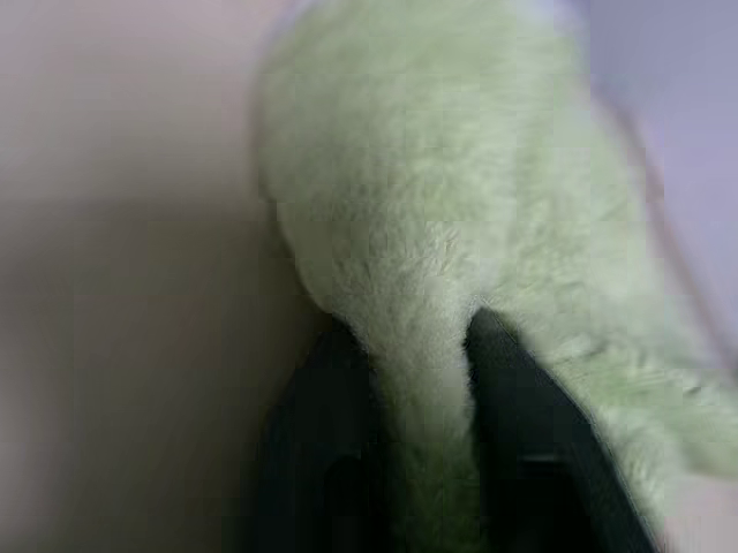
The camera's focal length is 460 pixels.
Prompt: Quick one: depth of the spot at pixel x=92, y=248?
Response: 7.3 centimeters

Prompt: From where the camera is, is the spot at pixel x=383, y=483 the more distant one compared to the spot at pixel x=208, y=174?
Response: nope

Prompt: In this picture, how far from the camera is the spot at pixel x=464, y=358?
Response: 6.7 centimeters

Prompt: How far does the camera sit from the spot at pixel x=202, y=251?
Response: 8.1 centimeters

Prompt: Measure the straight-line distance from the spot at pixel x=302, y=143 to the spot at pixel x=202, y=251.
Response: 2.7 centimeters

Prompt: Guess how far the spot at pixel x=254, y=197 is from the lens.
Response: 8.6 centimeters

